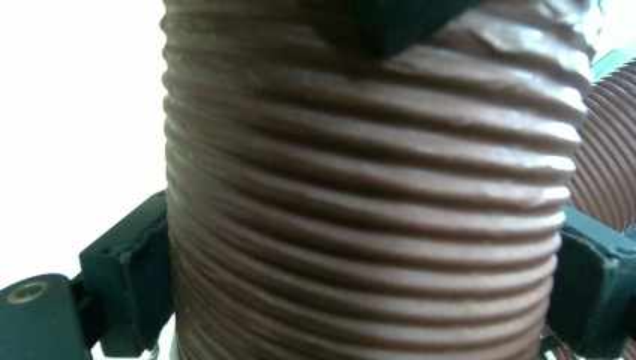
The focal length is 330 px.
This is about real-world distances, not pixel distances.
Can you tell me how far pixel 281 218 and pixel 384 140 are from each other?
0.018 m

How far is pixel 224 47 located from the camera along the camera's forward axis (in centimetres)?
4.4

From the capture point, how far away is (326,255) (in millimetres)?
46

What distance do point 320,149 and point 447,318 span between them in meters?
0.032

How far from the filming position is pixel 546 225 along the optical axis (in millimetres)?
53

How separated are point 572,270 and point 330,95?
6.4cm

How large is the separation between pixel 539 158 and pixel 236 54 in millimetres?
45

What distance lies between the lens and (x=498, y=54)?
1.58 inches

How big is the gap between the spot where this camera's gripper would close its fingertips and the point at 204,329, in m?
0.065

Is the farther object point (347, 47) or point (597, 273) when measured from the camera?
point (597, 273)

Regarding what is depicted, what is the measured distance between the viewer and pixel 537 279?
55 millimetres

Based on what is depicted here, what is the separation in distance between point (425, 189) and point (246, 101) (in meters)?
0.026

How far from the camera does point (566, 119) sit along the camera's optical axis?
49mm

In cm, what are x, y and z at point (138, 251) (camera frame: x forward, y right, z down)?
(6.1, -3.4, 1.4)

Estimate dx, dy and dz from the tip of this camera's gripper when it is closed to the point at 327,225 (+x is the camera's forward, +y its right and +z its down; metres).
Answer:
(-0.068, -0.007, 0.000)

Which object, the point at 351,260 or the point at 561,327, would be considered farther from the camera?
the point at 561,327

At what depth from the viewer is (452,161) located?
4.2 cm

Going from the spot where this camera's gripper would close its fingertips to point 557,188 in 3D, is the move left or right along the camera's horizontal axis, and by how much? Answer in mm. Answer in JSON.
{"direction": "right", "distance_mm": 30}

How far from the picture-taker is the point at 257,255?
0.159 feet

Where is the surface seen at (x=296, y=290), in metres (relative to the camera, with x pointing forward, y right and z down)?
(0.048, -0.003, 0.016)

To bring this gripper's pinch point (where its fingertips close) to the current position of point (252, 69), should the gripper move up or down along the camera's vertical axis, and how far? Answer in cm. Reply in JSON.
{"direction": "up", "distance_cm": 2.1}

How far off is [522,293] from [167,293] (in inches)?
2.79

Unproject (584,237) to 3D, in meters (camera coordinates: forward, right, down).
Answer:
(0.066, 0.055, 0.012)

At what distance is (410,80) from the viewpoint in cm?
3.9
